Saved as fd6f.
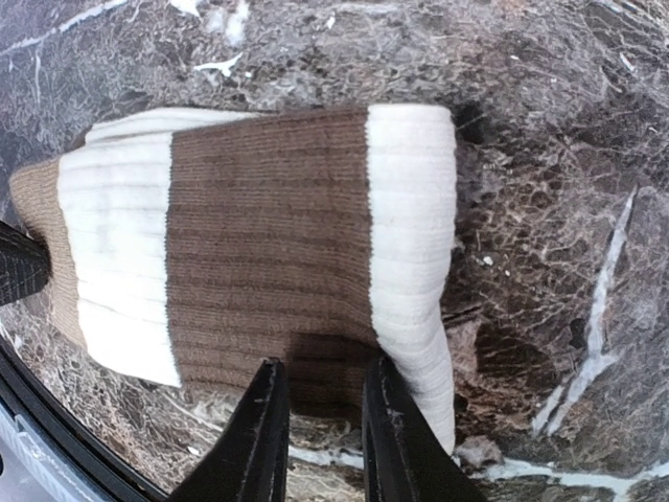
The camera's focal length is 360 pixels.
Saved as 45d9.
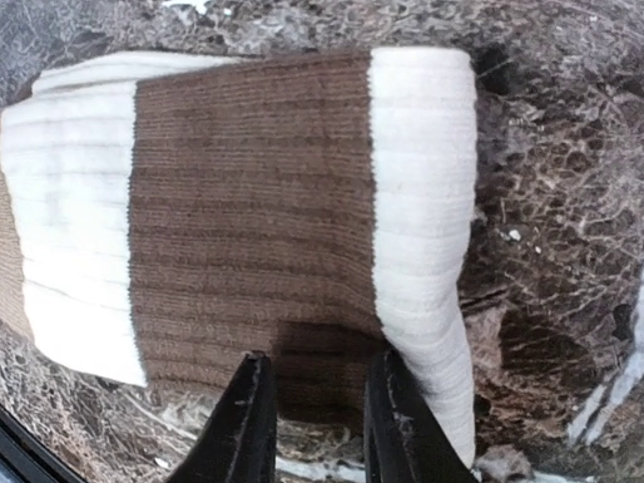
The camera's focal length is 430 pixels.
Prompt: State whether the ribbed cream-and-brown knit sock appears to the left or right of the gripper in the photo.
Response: left

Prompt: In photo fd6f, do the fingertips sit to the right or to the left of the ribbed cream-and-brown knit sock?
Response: right

